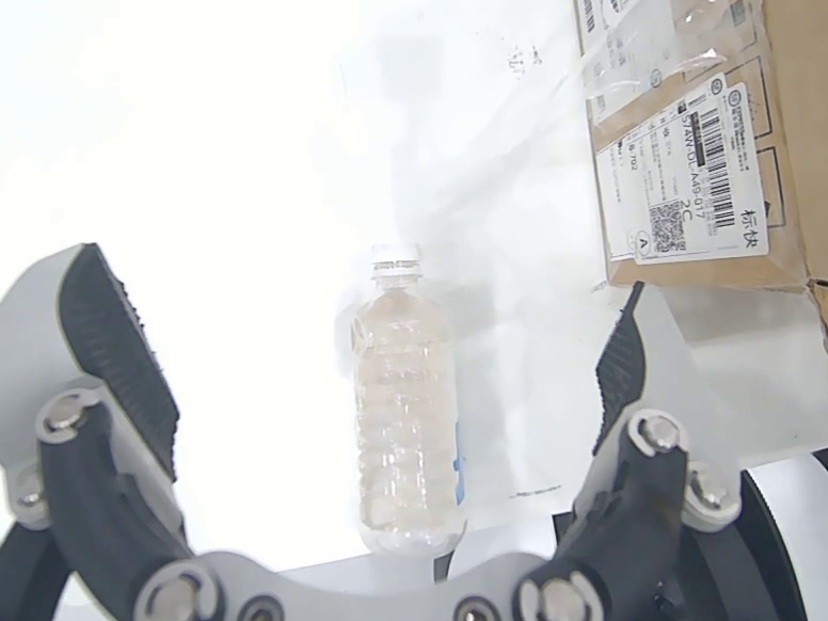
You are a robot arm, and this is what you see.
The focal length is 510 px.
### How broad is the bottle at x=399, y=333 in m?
0.056 m

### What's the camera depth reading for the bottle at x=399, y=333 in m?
0.287 m

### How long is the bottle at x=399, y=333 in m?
0.170 m

